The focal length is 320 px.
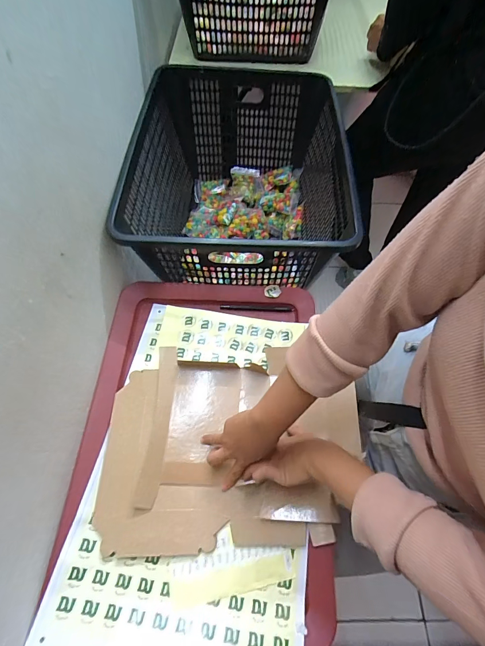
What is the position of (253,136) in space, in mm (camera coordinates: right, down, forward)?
(35, -552, 909)

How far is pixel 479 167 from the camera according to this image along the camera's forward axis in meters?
0.201

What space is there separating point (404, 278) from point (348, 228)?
802 millimetres

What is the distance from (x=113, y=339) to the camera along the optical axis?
592 millimetres

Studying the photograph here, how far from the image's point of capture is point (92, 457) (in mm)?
513

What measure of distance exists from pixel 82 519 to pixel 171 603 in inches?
6.43

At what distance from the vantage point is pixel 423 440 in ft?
1.099

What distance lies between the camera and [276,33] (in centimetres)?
74.6

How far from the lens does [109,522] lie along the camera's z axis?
0.466 metres

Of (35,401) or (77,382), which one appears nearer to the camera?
(35,401)

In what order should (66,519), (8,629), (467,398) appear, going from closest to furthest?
1. (467,398)
2. (8,629)
3. (66,519)

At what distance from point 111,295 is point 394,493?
519 millimetres

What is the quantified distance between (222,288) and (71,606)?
0.491 meters

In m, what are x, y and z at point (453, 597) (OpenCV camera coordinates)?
(0.156, 0.201, 0.237)

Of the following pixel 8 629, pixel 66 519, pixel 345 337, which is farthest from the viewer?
pixel 66 519

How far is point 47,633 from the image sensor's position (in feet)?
1.366

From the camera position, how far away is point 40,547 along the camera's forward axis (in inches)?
16.85

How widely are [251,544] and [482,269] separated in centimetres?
44.9

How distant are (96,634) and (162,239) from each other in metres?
0.521

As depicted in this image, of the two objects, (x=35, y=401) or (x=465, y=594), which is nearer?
(x=465, y=594)

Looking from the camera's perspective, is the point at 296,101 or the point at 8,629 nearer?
the point at 8,629

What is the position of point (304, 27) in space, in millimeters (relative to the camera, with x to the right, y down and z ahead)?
(152, -725, 737)

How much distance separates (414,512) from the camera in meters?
0.296
